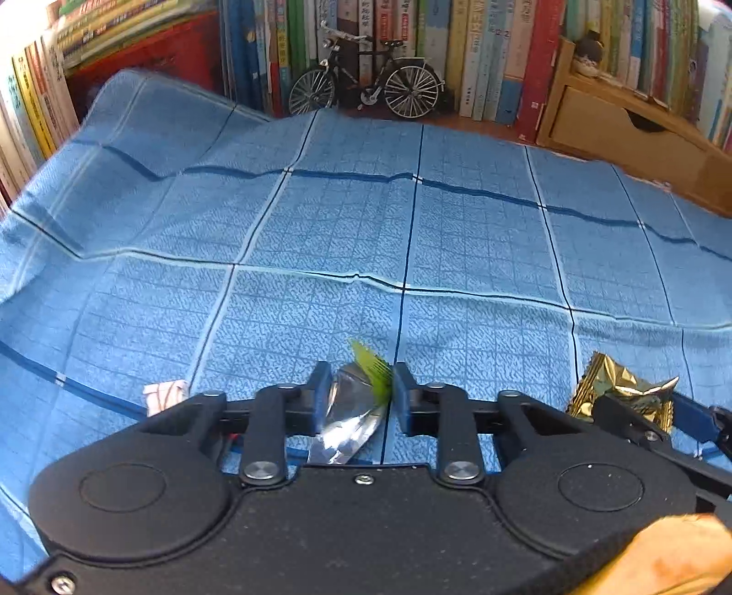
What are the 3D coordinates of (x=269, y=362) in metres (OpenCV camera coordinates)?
(-0.050, 0.039, 0.175)

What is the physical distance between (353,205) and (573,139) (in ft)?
0.89

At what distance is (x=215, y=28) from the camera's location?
0.26 m

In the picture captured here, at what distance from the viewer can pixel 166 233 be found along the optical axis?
0.23 metres

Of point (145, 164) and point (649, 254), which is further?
point (145, 164)

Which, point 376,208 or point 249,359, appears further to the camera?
point 376,208

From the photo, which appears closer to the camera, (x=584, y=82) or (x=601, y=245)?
(x=601, y=245)

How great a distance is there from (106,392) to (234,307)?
102 millimetres

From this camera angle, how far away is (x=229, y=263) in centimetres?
21.2

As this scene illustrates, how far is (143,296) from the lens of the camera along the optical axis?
7.77 inches

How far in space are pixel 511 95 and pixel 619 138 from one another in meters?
0.14

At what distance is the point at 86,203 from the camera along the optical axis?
22.5 centimetres

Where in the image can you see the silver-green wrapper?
(352, 412)

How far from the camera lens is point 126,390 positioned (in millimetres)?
160

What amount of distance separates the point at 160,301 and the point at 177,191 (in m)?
0.12

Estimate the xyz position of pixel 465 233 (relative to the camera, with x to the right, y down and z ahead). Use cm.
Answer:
(7.2, -3.9, 23.2)

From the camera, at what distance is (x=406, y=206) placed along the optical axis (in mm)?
243

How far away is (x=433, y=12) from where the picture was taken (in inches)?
10.55
